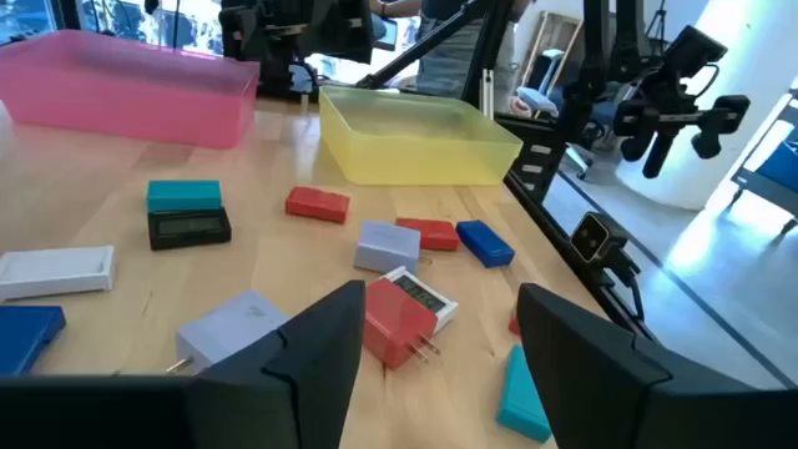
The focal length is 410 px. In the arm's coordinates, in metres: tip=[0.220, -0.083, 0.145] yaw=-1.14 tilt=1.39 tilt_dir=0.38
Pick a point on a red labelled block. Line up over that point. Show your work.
Red labelled block: pixel (400, 322)
Where the gripper would land: below the picture
Offset right in the picture ≈ 0.020 m
Offset up in the picture ≈ 0.127 m
Picture right, in the arm's axes = (cos(yaw), sin(yaw)) = (cos(-1.14), sin(-1.14)) = (0.418, -0.909)
Picture up, in the arm's axes = (-sin(yaw), cos(yaw)) = (0.909, 0.418)
Move = offset right × picture right + offset up × picture up = 0.020 × (0.418, -0.909) + 0.127 × (0.909, 0.418) = (0.124, 0.035) m
Goal = tip + move = (0.220, -0.083) + (0.124, 0.035) = (0.344, -0.048) m
Length of the move = √(0.124² + 0.035²) = 0.129 m
Lined up before moving (within 0.02 m)? 0.129 ≥ 0.02, so no
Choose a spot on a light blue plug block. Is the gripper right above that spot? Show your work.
Light blue plug block: pixel (389, 243)
Where the gripper would land: below the picture
Offset right in the picture ≈ 0.008 m
Offset up in the picture ≈ 0.221 m
Picture right, in the arm's axes = (cos(yaw), sin(yaw)) = (cos(-1.14), sin(-1.14)) = (0.418, -0.909)
Picture up, in the arm's axes = (-sin(yaw), cos(yaw)) = (0.909, 0.418)
Move = offset right × picture right + offset up × picture up = 0.008 × (0.418, -0.909) + 0.221 × (0.909, 0.418) = (0.204, 0.085) m
Goal = tip + move = (0.220, -0.083) + (0.204, 0.085) = (0.424, 0.002) m
Length of the move = √(0.204² + 0.085²) = 0.221 m
Lined up (within 0.02 m)? 0.221 ≥ 0.02, so no
